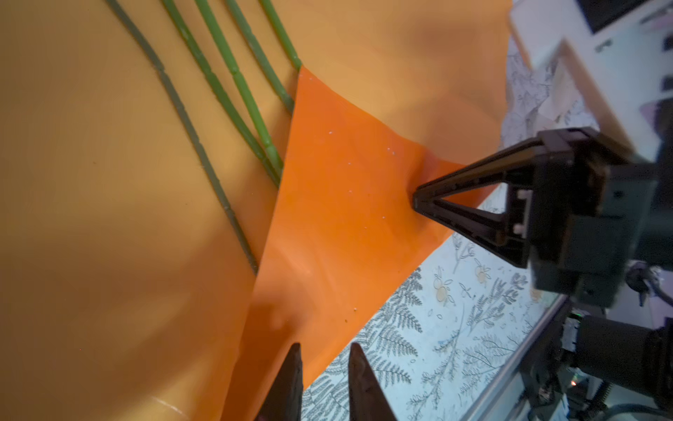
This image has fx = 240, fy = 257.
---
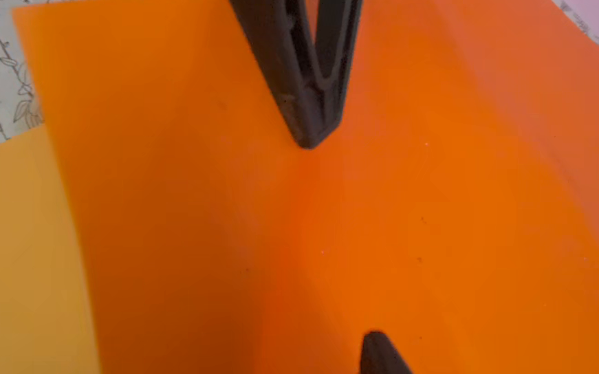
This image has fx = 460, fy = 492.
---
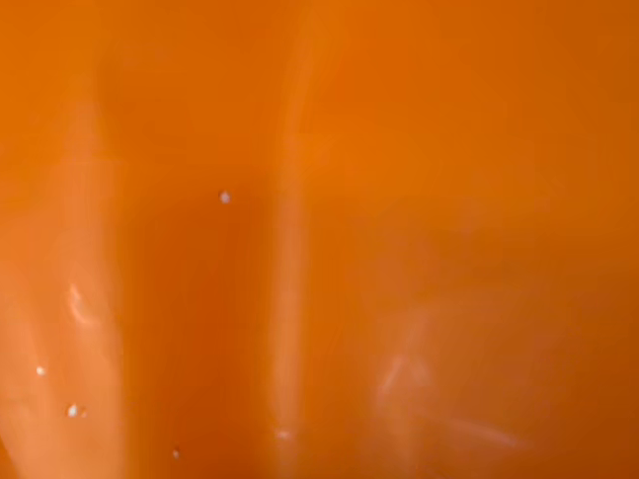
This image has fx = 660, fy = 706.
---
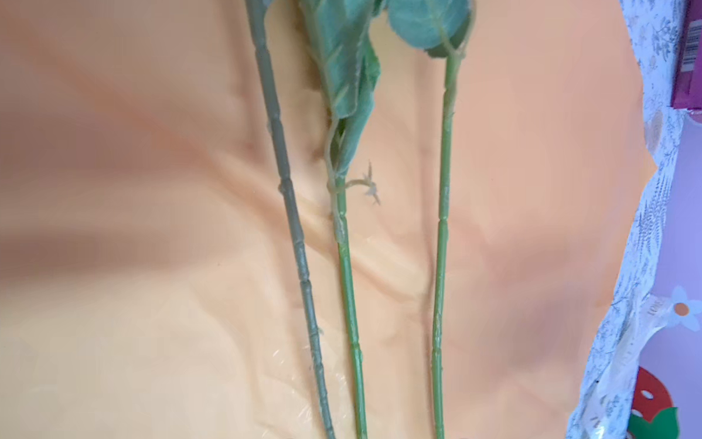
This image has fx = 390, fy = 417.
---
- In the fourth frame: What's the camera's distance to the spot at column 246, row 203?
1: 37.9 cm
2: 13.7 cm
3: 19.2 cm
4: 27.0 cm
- 2: 13.7 cm
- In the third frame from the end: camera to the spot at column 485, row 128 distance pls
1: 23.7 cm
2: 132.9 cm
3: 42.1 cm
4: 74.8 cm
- 1: 23.7 cm
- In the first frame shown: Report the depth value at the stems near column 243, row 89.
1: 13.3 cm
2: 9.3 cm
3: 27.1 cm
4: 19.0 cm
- 1: 13.3 cm
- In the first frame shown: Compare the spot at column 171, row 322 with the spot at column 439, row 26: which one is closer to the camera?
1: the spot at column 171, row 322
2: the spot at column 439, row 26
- 1: the spot at column 171, row 322
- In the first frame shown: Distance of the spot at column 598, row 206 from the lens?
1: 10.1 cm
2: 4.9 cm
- 1: 10.1 cm
